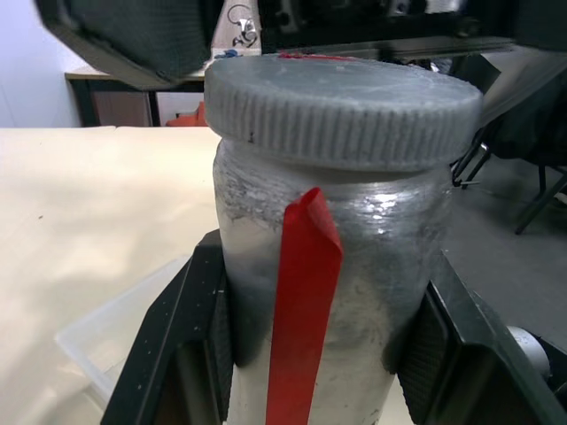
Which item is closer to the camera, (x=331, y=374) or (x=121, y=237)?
(x=331, y=374)

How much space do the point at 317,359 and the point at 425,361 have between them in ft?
0.070

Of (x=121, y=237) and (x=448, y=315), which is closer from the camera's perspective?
(x=448, y=315)

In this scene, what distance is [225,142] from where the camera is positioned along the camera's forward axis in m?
0.064

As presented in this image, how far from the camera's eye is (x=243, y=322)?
71 millimetres

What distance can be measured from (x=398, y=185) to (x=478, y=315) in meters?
0.029

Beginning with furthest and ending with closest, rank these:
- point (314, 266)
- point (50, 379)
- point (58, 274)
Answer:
point (58, 274), point (50, 379), point (314, 266)

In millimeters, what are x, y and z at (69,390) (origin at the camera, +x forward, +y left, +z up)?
(232, 142, -119)

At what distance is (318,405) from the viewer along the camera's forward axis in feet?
0.242

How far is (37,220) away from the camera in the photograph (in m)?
0.409

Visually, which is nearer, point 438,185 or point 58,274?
point 438,185

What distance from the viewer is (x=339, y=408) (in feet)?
0.247

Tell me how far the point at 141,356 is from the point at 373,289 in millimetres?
41

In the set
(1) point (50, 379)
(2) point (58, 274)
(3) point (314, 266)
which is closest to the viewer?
(3) point (314, 266)

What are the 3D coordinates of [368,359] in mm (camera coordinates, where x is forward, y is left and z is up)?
(69, -17, -29)

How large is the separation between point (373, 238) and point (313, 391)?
0.119ft

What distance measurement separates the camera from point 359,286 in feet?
0.197

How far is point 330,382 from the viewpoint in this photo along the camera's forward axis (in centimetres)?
7.1

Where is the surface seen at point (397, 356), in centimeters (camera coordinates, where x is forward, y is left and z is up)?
(7.4, -2.4, -3.1)

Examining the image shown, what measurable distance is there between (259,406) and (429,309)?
44 mm

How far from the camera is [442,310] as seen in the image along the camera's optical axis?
6.4cm

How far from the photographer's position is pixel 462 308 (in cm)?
6.4

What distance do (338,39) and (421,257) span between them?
0.227 ft
